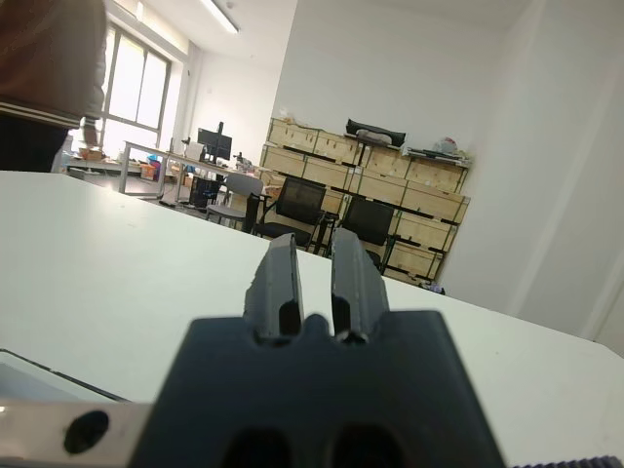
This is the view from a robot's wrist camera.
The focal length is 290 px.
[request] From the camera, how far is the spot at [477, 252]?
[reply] 260.7 centimetres
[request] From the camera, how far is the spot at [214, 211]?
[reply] 256.6 centimetres
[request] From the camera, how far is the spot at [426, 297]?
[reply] 58.8 centimetres
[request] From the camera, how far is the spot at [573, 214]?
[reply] 227.3 centimetres
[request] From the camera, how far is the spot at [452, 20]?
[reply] 283.9 centimetres
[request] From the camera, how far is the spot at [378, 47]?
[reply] 300.3 centimetres
